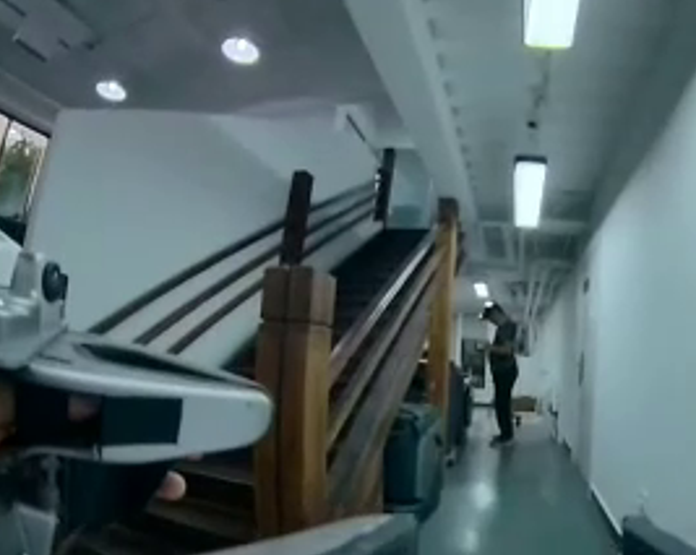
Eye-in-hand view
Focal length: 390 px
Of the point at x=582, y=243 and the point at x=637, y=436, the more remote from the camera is the point at x=582, y=243.
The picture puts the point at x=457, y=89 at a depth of 2.2 m.
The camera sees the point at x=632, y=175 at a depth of 1.9 m.
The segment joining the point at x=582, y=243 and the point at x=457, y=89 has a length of 2.2 m.
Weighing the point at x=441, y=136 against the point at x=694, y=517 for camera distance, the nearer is the point at x=694, y=517.
